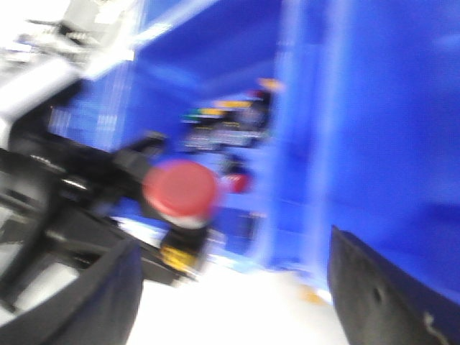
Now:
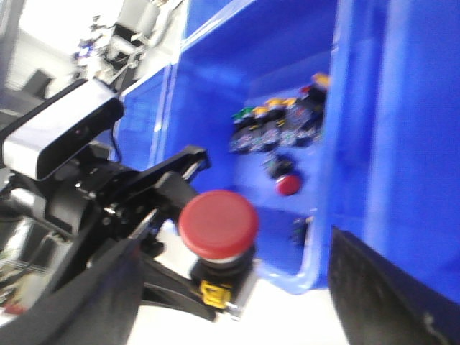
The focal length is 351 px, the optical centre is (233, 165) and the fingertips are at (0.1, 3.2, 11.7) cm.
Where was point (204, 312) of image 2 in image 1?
[164, 277]
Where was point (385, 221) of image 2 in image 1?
[328, 200]
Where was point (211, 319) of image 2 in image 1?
[169, 283]
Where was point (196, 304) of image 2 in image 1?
[157, 267]
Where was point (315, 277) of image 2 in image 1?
[262, 256]
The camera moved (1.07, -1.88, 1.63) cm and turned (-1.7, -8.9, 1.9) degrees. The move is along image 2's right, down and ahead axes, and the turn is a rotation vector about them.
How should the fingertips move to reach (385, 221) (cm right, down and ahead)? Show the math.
Same point in image 1: (328, 200)
Lens distortion: small
Corrected for the turn = (328, 200) rotated by (1.7, 8.9, -1.9) degrees = (390, 187)
Disparity in y = 187 - 221 = -34 px
Pixels from centre = 187 - 165 = 22 px
Depth = (focal length * move down - pixels from centre * move ahead) / disparity = (351 * (-1.88) - 22 * 1.63) / (-34) = (-659.88 - 35.86) / (-34) = -695.74 / (-34) = 20.5 cm
Right of the camera = (x - centre x) * depth / focal length = (385 - 233) * 20.5 / 351 = 8.9 cm
Down from the camera = (y - centre y) * depth / focal length = (221 - 165) * 20.5 / 351 = 3.3 cm
From the fingertips = (right, down, depth) - fingertips = (8.9, 3.3, 20.5) - (0.1, 3.2, 11.7) = (8.8, 0.1, 8.8) cm
Between the fingers? no
